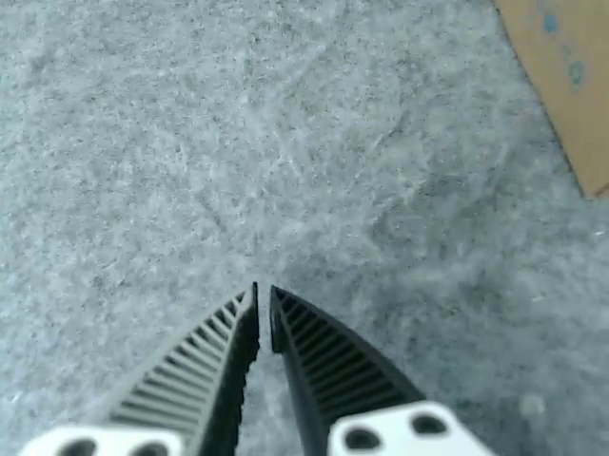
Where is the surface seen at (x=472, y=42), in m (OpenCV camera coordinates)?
(0.075, -0.084, 0.192)

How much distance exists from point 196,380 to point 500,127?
0.15 metres

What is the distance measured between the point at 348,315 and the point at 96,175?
12.7 cm

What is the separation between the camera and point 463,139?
0.578 ft

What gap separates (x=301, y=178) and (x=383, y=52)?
0.236ft

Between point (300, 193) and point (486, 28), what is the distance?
0.11m

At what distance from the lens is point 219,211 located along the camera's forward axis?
17.9 centimetres

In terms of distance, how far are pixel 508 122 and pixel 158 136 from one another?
0.15 meters

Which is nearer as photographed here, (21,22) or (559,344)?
(559,344)

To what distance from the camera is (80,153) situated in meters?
0.20

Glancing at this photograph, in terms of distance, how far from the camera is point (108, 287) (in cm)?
17.4

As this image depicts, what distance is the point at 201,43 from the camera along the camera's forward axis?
0.21 meters

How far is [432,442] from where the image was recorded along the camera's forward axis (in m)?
0.07

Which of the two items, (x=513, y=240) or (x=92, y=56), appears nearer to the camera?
(x=513, y=240)

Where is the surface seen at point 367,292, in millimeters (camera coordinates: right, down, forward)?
(24, 23, 160)

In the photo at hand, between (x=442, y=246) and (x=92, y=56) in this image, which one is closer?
(x=442, y=246)

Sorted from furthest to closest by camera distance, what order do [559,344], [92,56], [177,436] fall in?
[92,56] → [559,344] → [177,436]

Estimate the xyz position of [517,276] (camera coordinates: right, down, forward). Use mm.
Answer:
(77, 17, 155)

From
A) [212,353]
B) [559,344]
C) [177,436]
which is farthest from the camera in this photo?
[559,344]

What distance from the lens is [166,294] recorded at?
0.556 feet

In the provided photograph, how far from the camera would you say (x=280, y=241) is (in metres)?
0.17

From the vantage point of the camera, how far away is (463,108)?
18.1 cm

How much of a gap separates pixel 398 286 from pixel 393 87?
89 mm
